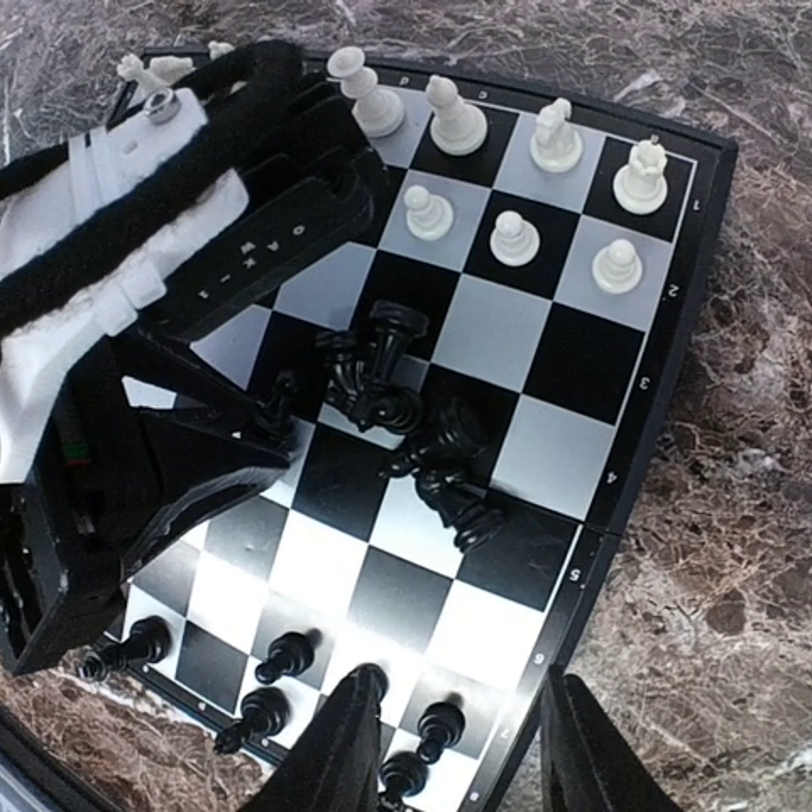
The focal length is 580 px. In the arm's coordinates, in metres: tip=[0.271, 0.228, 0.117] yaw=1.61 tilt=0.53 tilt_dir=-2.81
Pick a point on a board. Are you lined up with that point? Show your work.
Board: at (565, 367)
Where the gripper would land: (508, 582)
Error right in the picture ≈ 0.019 m
Error up in the picture ≈ 0.069 m
Picture right, in the arm's axes = (cos(yaw), sin(yaw)) = (cos(1.61), sin(1.61)) = (-0.039, 0.999)
Picture up, in the arm's axes = (-sin(yaw), cos(yaw)) = (-0.999, -0.039)
Move = error right * picture right + error up * picture up = 0.019 * (-0.039, 0.999) + 0.069 * (-0.999, -0.039) = (-0.070, 0.016) m
Goal = tip + move = (0.271, 0.228) + (-0.070, 0.016) = (0.201, 0.244) m
Distance to move = sqrt((-0.070)^2 + 0.016^2) = 0.072 m
Lined up (within 0.02 m)? 0.072 >= 0.02, so no
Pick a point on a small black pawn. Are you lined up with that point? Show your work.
Small black pawn: at (148, 643)
Where the gripper would land: (508, 582)
Error right in the picture ≈ -0.144 m
Error up in the picture ≈ -0.036 m
Picture right, in the arm's axes = (cos(yaw), sin(yaw)) = (cos(1.61), sin(1.61)) = (-0.039, 0.999)
Picture up, in the arm's axes = (-sin(yaw), cos(yaw)) = (-0.999, -0.039)
Move = error right * picture right + error up * picture up = -0.144 * (-0.039, 0.999) + (-0.036) * (-0.999, -0.039) = (0.042, -0.142) m
Goal = tip + move = (0.271, 0.228) + (0.042, -0.142) = (0.313, 0.086) m
Distance to move = sqrt(0.042^2 + (-0.142)^2) = 0.148 m
Lined up (within 0.02 m)? 0.148 >= 0.02, so no
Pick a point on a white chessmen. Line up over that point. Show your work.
White chessmen: at (460, 127)
Where the gripper would land: (508, 582)
Error right in the picture ≈ -0.012 m
Error up in the picture ≈ 0.151 m
Picture right, in the arm's axes = (cos(yaw), sin(yaw)) = (cos(1.61), sin(1.61)) = (-0.039, 0.999)
Picture up, in the arm's axes = (-sin(yaw), cos(yaw)) = (-0.999, -0.039)
Move = error right * picture right + error up * picture up = -0.012 * (-0.039, 0.999) + 0.151 * (-0.999, -0.039) = (-0.150, -0.018) m
Goal = tip + move = (0.271, 0.228) + (-0.150, -0.018) = (0.121, 0.210) m
Distance to move = sqrt((-0.150)^2 + (-0.018)^2) = 0.151 m
Lined up to begin with (within 0.02 m)? 0.151 >= 0.02, so no
